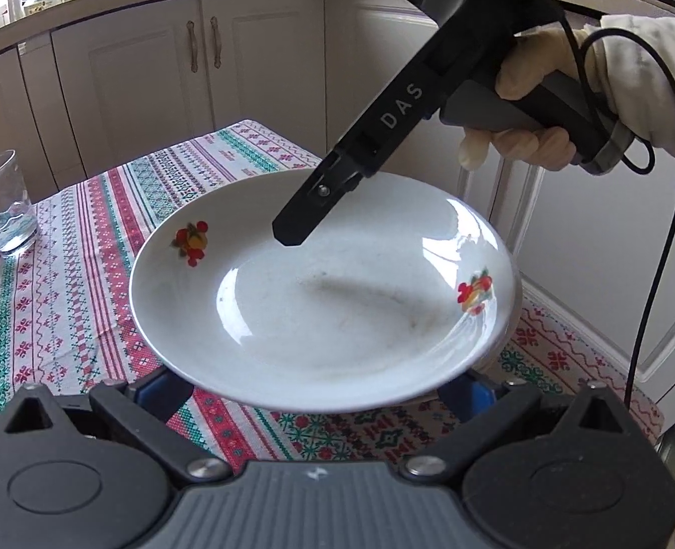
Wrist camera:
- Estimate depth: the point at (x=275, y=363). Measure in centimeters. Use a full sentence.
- Measured from the camera, the point at (x=275, y=363) is 15.5 centimeters away.
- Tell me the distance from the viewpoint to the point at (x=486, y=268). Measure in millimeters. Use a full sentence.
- The point at (x=486, y=268) sits 160 millimeters from the camera.
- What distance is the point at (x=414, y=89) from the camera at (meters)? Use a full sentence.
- The estimated depth of the point at (x=414, y=89) from the camera is 0.128 meters.
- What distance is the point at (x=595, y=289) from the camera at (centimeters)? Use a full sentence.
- Looking through the camera, the point at (x=595, y=289) is about 65.1 centimeters away.
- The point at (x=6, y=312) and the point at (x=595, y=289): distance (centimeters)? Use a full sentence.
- The 3D distance between the point at (x=6, y=312) and the point at (x=595, y=289) comes to 93.7 centimeters.
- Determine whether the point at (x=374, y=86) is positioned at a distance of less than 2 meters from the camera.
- Yes.
